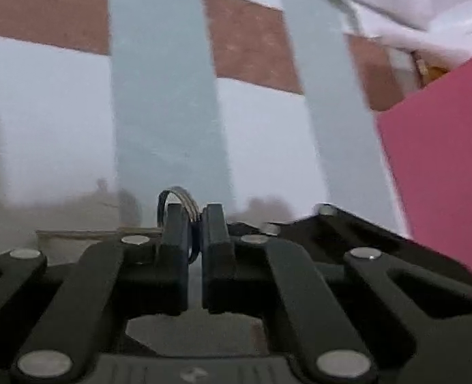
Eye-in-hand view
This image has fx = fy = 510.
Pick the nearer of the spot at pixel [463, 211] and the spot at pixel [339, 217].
the spot at pixel [339, 217]
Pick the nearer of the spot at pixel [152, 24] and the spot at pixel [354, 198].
the spot at pixel [152, 24]
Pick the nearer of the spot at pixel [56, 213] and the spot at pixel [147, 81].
the spot at pixel [56, 213]
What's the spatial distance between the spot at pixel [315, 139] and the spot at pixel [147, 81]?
around 11.6 cm
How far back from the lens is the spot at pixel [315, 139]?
around 31.6 cm
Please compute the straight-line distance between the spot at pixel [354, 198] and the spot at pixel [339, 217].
around 10.5 cm
